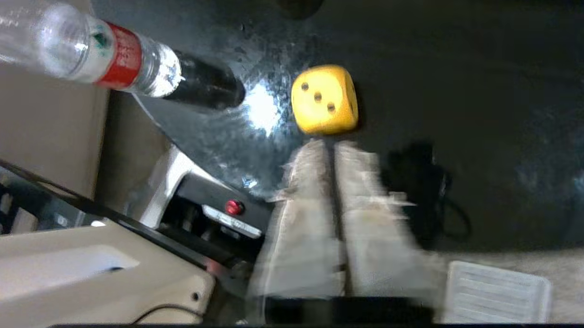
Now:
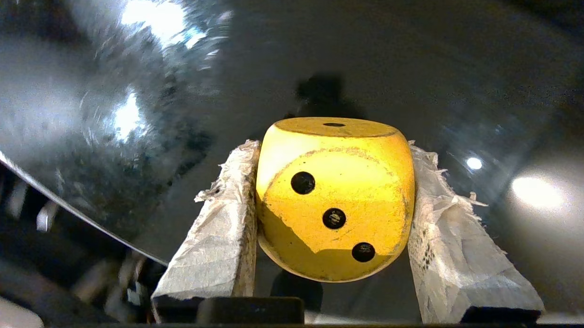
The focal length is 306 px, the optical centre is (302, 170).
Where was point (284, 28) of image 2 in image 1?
[348, 49]
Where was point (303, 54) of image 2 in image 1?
[363, 61]
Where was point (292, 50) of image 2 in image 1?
[356, 61]
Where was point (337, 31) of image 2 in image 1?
[384, 40]
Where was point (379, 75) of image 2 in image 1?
[419, 60]
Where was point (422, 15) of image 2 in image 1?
[441, 13]
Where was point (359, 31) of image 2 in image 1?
[398, 37]
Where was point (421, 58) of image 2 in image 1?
[448, 41]
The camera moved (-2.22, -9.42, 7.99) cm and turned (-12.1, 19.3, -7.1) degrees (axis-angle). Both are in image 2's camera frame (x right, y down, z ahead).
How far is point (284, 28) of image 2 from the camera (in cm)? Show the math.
Same point in image 1: (348, 49)
Lens distortion: small
Corrected for the turn = (348, 49) rotated by (12.1, -19.3, 7.1) degrees = (264, -33)
Disparity in y = -33 - 28 = -61 px
Pixels from centre = -33 - 170 = -203 px
Depth = (focal length × move down - pixels from centre × move ahead) / disparity = (306 × (-9.42) - (-203) × 7.99) / (-61) = (-2882.52 - (-1621.97)) / (-61) = -1260.55 / (-61) = 20.7 cm
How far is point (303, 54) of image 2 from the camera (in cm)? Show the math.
Same point in image 1: (363, 61)
Lens distortion: small
Corrected for the turn = (363, 61) rotated by (12.1, -19.3, 7.1) degrees = (278, -14)
Disparity in y = -14 - 54 = -68 px
Pixels from centre = -14 - 170 = -184 px
Depth = (focal length × move down - pixels from centre × move ahead) / disparity = (306 × (-9.42) - (-184) × 7.99) / (-68) = (-2882.52 - (-1470.16)) / (-68) = -1412.36 / (-68) = 20.8 cm
